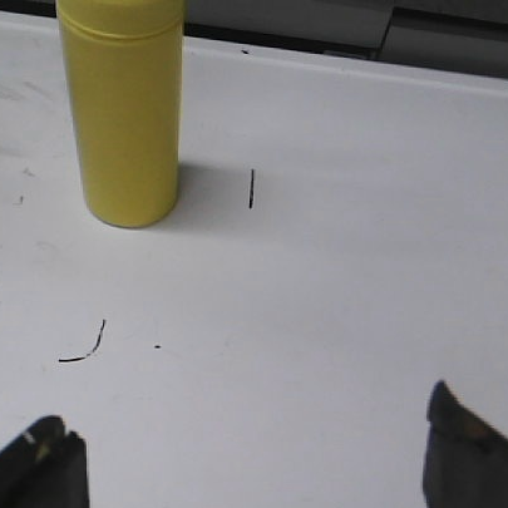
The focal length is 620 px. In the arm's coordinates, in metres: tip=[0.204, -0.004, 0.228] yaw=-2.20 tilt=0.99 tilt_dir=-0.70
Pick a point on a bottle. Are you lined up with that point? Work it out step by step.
Bottle: pixel (122, 44)
Going straight down, the gripper lands: below the image
Offset right in the image ~ -0.052 m
Offset up in the image ~ 0.224 m
Image right, in the arm's axes = (cos(yaw), sin(yaw)) = (cos(-2.20), sin(-2.20)) = (-0.589, -0.808)
Image up, in the arm's axes = (-sin(yaw), cos(yaw)) = (0.808, -0.589)
Move = offset right * image right + offset up * image up = -0.052 * (-0.589, -0.808) + 0.224 * (0.808, -0.589) = (0.212, -0.090) m
Goal = tip + move = (0.204, -0.004) + (0.212, -0.090) = (0.416, -0.094) m
Length of the move = sqrt(0.212**2 + (-0.090)**2) = 0.230 m
Lined up (within 0.02 m)? 0.230 >= 0.02, so no
